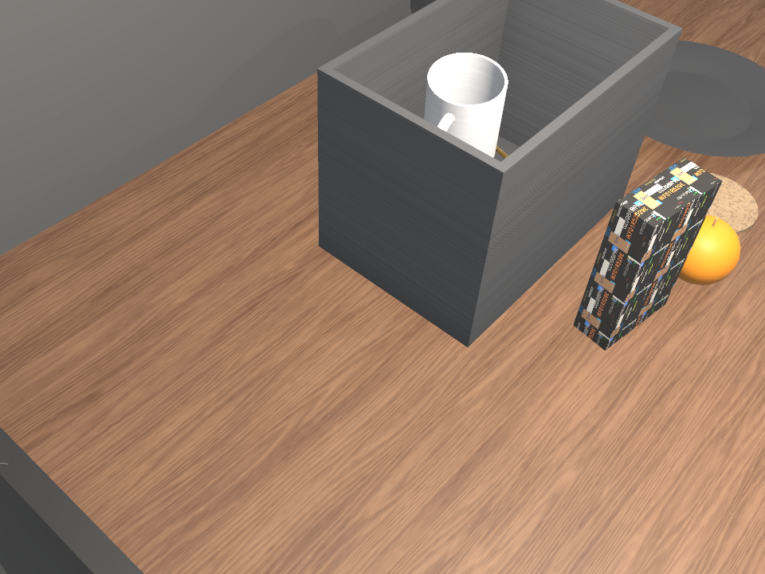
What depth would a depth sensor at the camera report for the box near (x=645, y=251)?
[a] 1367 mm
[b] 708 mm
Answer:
[b]
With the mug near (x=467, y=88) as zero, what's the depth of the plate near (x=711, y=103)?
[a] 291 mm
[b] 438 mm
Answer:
[a]
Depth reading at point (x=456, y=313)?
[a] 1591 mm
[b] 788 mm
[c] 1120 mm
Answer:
[b]
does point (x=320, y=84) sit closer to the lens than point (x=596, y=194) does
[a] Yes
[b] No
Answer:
[a]
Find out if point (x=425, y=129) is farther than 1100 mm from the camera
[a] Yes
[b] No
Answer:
[b]
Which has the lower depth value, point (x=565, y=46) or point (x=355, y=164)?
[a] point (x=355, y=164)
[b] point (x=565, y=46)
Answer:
[a]
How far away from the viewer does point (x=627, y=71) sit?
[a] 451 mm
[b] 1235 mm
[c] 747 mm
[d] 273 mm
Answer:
[c]
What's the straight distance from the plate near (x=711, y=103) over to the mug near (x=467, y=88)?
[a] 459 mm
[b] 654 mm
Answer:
[a]
